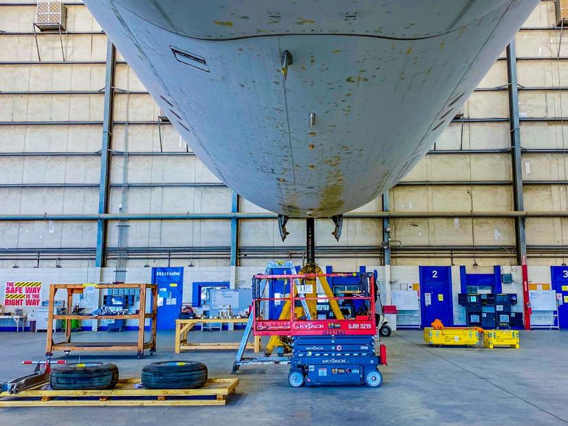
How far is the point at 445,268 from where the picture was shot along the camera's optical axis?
54.6ft

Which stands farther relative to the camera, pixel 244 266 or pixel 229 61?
pixel 244 266

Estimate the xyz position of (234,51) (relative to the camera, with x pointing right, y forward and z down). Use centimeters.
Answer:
(-23, 227, -75)

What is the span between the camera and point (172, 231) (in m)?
17.9

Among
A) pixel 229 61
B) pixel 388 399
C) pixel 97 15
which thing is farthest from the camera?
pixel 388 399

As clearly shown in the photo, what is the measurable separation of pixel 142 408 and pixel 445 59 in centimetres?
563

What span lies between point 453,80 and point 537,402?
4.92 m

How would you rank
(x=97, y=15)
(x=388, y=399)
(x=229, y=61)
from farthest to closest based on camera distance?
(x=388, y=399)
(x=97, y=15)
(x=229, y=61)

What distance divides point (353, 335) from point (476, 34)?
618cm

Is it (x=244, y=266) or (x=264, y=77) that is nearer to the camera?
(x=264, y=77)

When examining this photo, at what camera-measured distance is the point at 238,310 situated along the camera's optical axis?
1604 cm

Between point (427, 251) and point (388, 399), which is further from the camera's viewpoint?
point (427, 251)

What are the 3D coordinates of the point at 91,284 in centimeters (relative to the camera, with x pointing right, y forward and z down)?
(-409, 1077, 152)

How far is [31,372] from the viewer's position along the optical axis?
9.13 m

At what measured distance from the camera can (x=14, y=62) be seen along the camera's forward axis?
18550mm

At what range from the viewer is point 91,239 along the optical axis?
1788cm

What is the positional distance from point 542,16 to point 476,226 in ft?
26.8

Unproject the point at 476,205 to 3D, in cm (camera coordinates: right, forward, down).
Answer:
(681, 1714, -29)

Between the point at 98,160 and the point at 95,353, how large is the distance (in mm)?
8692

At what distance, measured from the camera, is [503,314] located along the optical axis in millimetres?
15753

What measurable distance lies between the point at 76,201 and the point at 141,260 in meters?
3.14

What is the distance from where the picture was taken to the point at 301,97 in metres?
2.76

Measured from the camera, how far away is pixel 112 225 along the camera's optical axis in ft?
58.7
